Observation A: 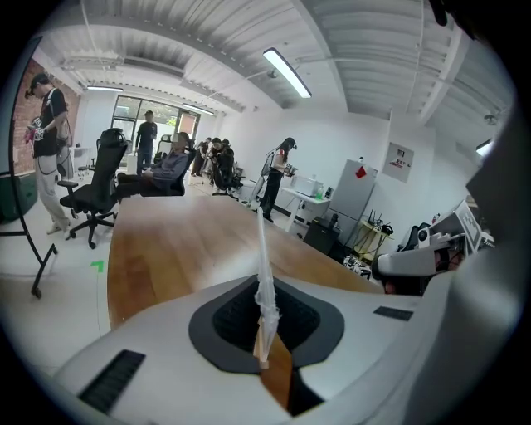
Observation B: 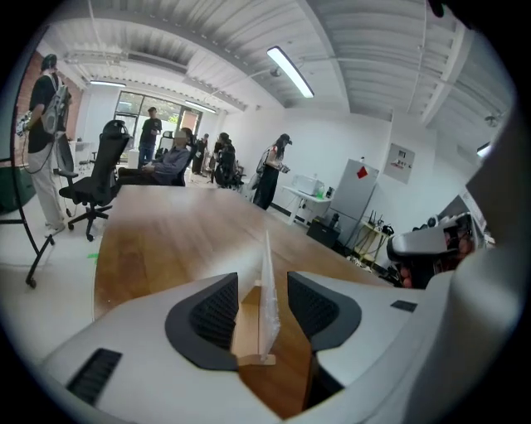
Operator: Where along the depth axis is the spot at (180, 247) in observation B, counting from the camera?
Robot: approximately 0.24 m
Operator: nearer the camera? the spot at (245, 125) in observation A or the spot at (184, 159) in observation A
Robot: the spot at (184, 159) in observation A
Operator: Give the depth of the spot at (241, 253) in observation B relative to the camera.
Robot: approximately 0.30 m
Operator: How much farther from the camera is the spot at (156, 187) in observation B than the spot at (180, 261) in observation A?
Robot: 0.21 m
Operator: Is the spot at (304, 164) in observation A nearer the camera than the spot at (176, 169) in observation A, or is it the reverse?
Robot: the spot at (176, 169) in observation A
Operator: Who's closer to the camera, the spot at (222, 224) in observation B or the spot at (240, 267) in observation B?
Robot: the spot at (240, 267) in observation B
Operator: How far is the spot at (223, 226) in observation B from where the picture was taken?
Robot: approximately 0.37 m
